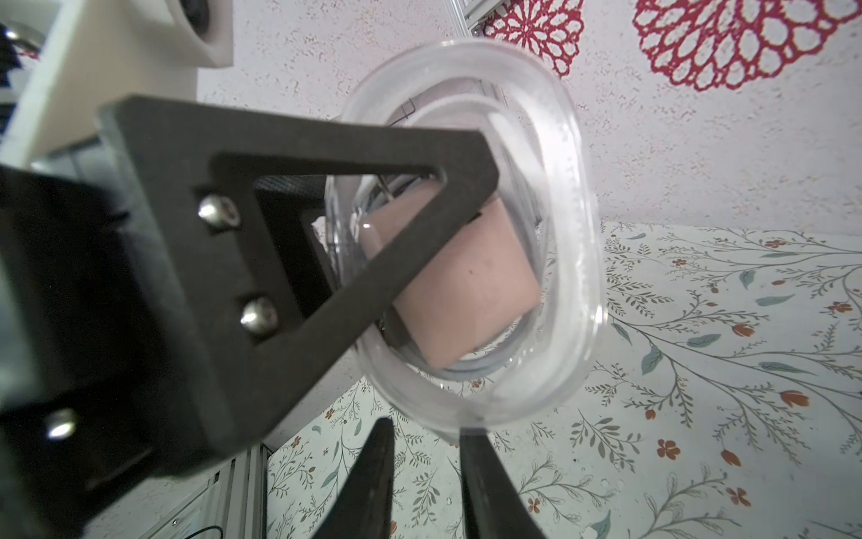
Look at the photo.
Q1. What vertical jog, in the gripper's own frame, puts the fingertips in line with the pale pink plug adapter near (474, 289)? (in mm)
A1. Up 45 millimetres

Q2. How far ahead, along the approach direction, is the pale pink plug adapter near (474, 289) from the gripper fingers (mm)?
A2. About 8 millimetres

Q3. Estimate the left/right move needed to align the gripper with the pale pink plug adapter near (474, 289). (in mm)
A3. Right 12 millimetres

